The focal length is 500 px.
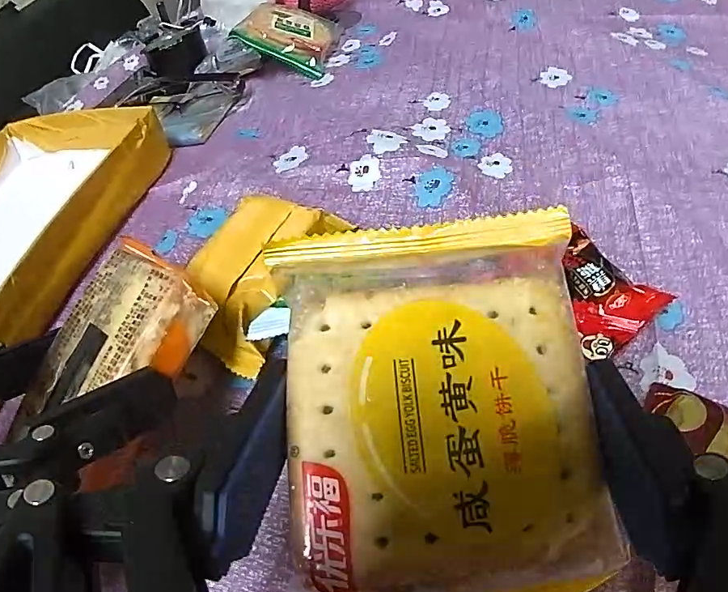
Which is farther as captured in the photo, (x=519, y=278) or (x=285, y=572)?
(x=285, y=572)

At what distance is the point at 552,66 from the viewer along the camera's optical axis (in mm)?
301

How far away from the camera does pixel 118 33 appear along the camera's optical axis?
120.3cm

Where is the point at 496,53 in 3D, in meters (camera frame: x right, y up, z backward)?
(0.095, 0.178, -0.327)

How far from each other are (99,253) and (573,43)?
36.8 cm

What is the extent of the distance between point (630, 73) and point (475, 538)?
318 mm

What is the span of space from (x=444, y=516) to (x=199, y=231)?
19.2 cm

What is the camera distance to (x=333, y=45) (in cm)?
39.5

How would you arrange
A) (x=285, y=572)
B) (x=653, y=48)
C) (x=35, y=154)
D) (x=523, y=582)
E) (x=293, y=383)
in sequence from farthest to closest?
1. (x=35, y=154)
2. (x=653, y=48)
3. (x=285, y=572)
4. (x=293, y=383)
5. (x=523, y=582)

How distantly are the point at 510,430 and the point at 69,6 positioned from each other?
156.8 centimetres

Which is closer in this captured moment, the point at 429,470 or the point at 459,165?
the point at 429,470

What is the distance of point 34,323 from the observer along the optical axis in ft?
0.780

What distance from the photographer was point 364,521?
93mm

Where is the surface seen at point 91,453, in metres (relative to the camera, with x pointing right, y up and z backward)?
(-0.079, -0.046, -0.122)

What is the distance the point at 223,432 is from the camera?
3.70 inches

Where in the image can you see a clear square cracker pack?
(445, 418)

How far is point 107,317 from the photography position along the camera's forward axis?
6.35 inches

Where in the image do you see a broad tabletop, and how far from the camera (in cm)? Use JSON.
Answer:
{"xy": [727, 192], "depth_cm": 19.4}

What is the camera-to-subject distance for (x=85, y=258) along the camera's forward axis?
0.269 metres

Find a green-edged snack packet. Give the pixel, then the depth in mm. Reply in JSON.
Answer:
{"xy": [285, 36], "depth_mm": 361}
